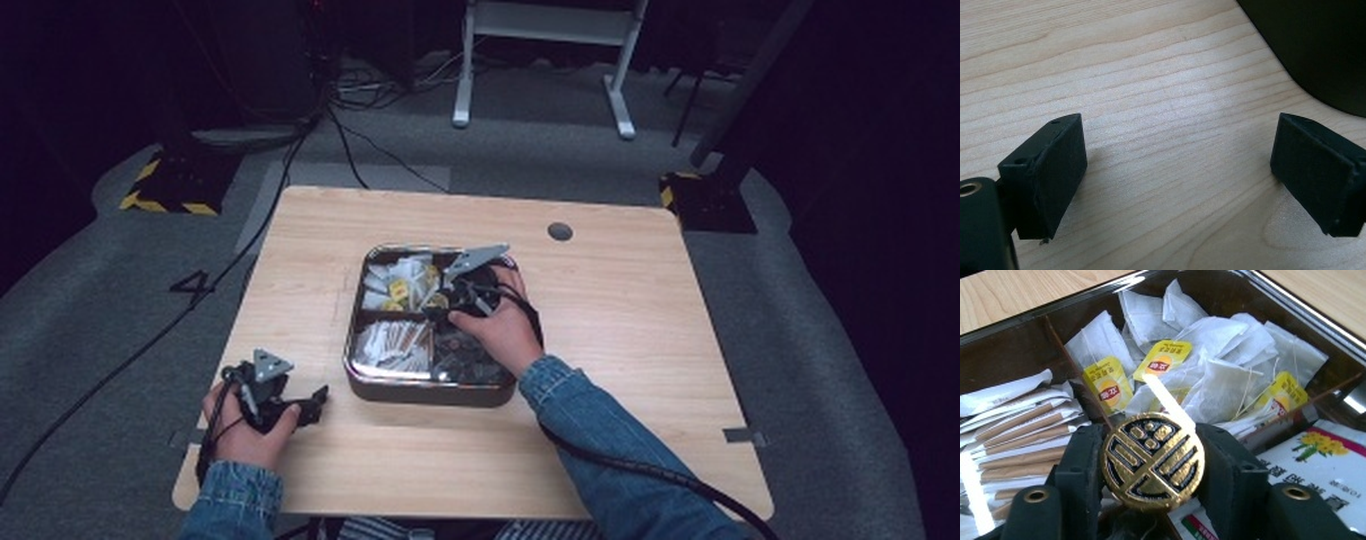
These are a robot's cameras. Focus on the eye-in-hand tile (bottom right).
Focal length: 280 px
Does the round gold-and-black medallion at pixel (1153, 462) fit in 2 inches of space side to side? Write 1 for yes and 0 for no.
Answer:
1
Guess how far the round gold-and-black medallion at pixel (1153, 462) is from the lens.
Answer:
3.4 inches
